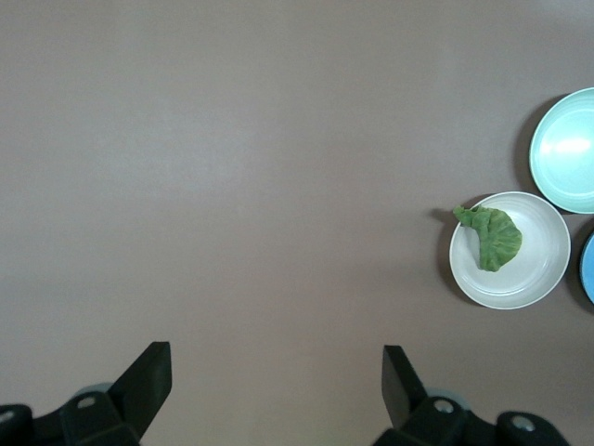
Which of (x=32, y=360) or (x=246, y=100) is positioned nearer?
(x=246, y=100)

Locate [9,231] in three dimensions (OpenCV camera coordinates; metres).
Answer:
(-0.512, 0.008, 0.629)

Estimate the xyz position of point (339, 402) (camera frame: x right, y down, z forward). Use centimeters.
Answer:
(7.2, 32.2, 65.6)

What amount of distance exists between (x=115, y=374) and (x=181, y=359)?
0.424 ft

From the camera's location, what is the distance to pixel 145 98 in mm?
595

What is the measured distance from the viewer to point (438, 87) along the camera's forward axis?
583mm

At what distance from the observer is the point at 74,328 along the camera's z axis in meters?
0.649

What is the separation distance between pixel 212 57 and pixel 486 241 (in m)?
0.547

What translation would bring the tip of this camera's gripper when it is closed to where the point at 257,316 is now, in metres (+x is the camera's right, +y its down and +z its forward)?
(-0.065, 0.096, 0.474)

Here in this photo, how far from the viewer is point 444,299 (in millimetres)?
628

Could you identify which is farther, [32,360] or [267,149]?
[32,360]

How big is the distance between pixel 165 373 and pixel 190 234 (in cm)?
49.8

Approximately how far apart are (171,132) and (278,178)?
197 mm

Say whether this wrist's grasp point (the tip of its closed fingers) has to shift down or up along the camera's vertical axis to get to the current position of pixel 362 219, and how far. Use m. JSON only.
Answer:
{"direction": "up", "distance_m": 0.075}

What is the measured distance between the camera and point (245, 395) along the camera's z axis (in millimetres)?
658

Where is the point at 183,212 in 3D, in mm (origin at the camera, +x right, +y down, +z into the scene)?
(-200, -25, 618)

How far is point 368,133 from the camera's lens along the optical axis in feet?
1.951

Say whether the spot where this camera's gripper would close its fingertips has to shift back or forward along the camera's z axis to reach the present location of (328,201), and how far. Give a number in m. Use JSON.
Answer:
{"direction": "forward", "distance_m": 0.446}

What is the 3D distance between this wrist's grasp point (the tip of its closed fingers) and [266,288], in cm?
47.2

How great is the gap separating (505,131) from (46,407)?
95.6 centimetres

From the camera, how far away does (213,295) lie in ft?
2.085

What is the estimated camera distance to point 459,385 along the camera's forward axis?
0.646m

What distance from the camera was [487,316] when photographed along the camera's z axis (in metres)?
0.630

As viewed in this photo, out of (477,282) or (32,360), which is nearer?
(477,282)

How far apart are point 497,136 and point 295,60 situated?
0.354 m
